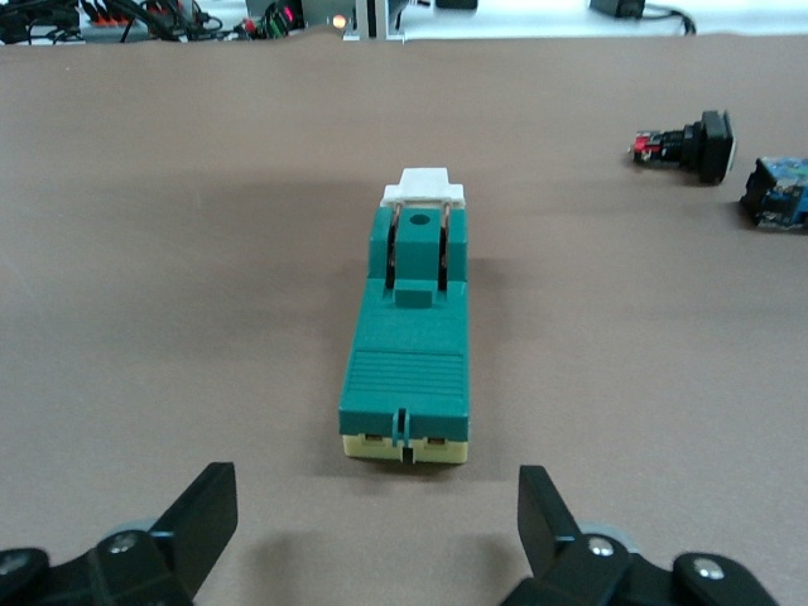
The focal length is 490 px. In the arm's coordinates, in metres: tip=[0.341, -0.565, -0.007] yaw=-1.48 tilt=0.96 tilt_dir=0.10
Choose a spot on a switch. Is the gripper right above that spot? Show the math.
Switch: pixel (410, 342)
Spot straight below the gripper: (377, 496)
Offset right in the picture: about 0.013 m
Offset up in the picture: about 0.043 m
Picture right, in the arm's axes = (cos(yaw), sin(yaw)) = (cos(-1.48), sin(-1.48)) = (0.091, -0.996)
Picture up, in the arm's axes = (-sin(yaw), cos(yaw)) = (0.996, 0.091)
Move = offset right * picture right + offset up * picture up = 0.013 * (0.091, -0.996) + 0.043 * (0.996, 0.091) = (0.044, -0.009) m
Goal = tip + move = (0.341, -0.565) + (0.044, -0.009) = (0.385, -0.574) m
Length of the move = sqrt(0.044^2 + (-0.009)^2) = 0.045 m
Lined up (within 0.02 m)? 0.045 >= 0.02, so no
